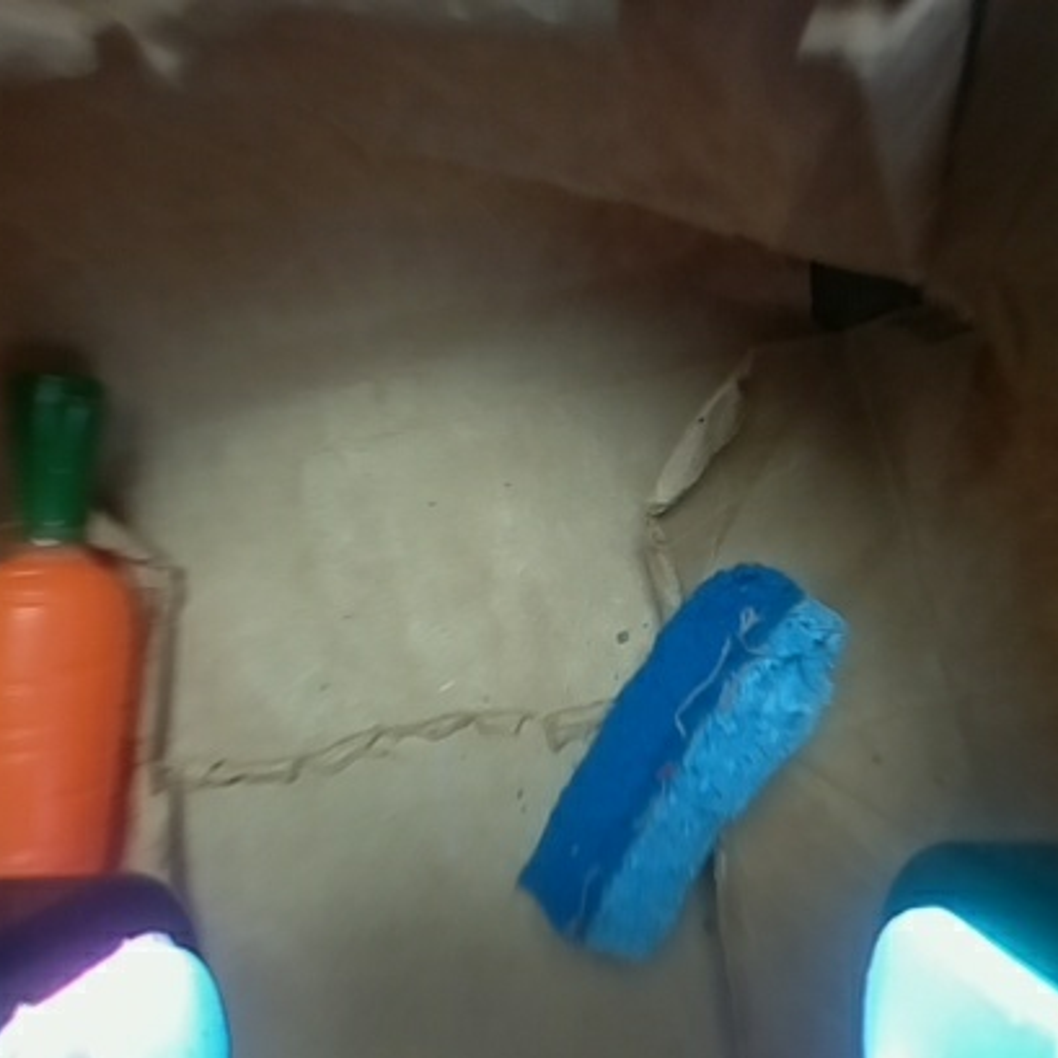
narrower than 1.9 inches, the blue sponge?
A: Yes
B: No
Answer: A
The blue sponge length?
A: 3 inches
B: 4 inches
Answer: A
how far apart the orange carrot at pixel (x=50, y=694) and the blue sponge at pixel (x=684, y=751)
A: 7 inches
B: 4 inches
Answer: B
